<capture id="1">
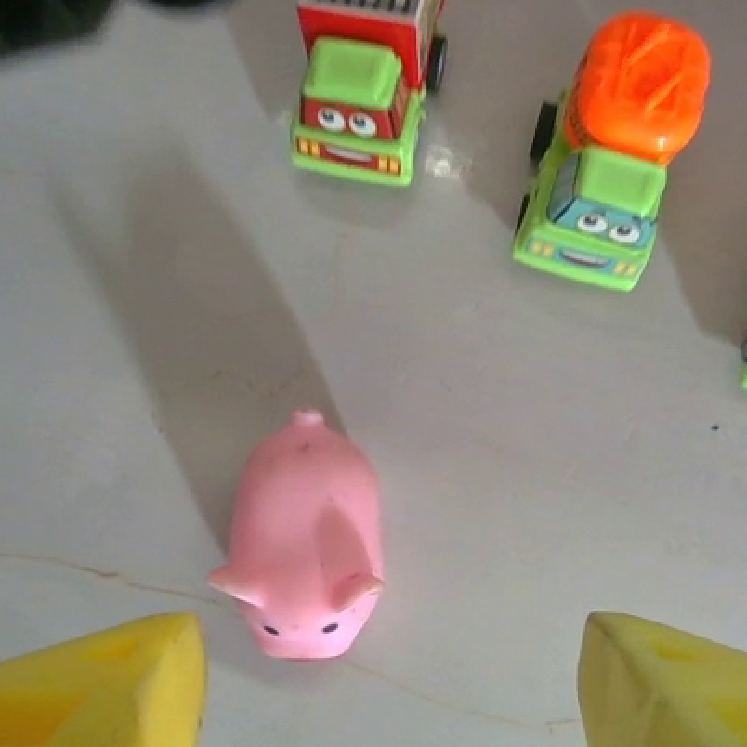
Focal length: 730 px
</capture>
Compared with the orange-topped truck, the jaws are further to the left in the image.
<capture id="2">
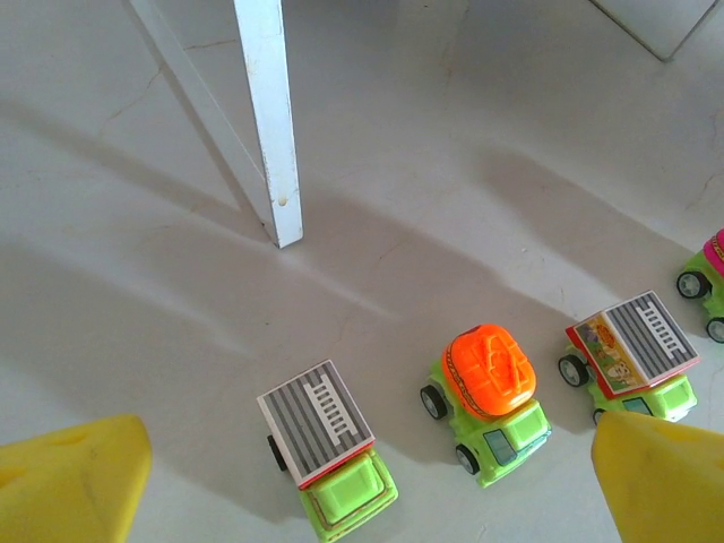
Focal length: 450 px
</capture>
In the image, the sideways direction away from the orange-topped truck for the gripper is left.
